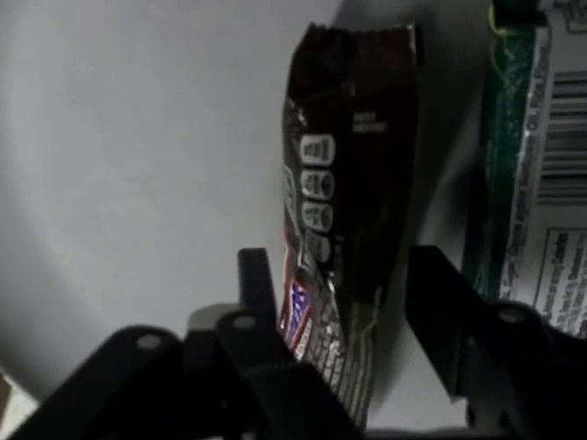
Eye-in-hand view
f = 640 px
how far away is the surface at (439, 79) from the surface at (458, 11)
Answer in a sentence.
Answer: The real-world distance between the surface at (458, 11) and the surface at (439, 79) is approximately 1.7 centimeters.
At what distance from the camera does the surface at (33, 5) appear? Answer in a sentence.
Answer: The camera sees the surface at (33, 5) at a depth of 16.1 centimeters.
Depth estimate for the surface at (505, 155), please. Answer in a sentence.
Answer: Measured from the camera, the surface at (505, 155) is 15.6 centimeters away.
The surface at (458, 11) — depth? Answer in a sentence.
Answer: In camera coordinates, the surface at (458, 11) has a depth of 16.3 centimeters.
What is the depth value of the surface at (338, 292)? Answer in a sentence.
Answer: Relative to the camera, the surface at (338, 292) sits at a depth of 16.5 centimeters.
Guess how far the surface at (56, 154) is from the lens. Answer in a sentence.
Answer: The distance between the lens and the surface at (56, 154) is 18.2 centimeters.
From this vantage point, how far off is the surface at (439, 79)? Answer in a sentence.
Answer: The camera is separated from the surface at (439, 79) by 17.1 centimeters.
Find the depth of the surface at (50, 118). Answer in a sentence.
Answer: The distance from the camera to the surface at (50, 118) is 17.6 centimeters.
